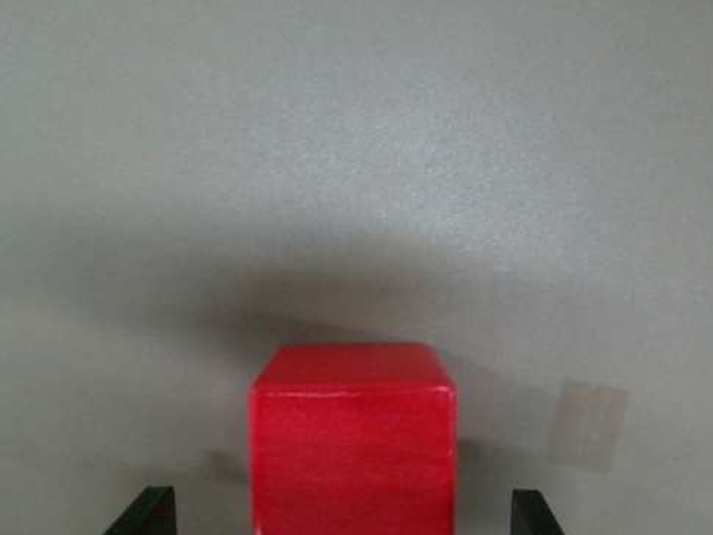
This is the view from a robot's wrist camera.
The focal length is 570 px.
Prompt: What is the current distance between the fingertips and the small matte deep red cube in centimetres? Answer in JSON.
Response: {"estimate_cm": 3.8}

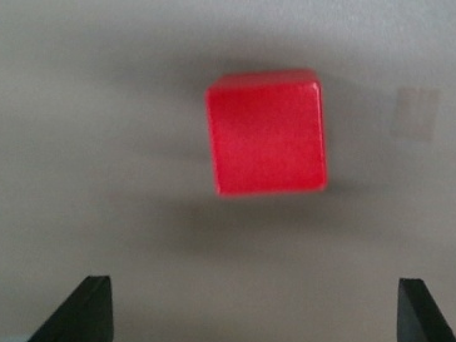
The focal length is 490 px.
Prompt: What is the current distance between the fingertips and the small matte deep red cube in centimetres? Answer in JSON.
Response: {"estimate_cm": 7.7}

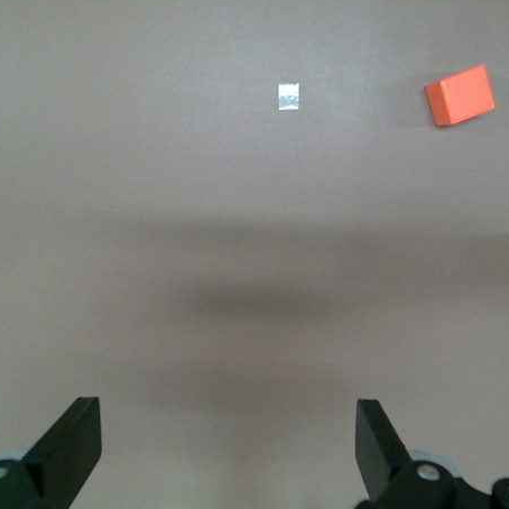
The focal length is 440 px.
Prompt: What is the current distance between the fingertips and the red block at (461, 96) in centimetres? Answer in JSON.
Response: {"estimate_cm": 44.3}

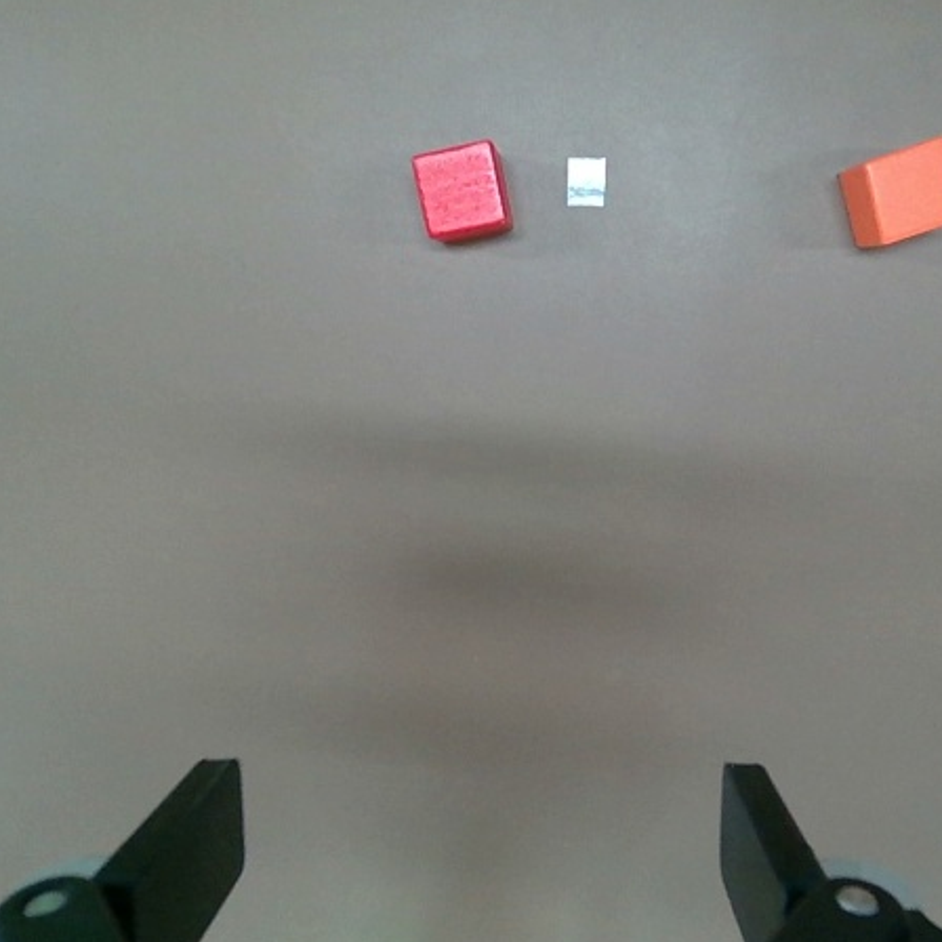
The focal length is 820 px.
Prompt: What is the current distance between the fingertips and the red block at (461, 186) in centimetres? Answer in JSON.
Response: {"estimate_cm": 40.1}

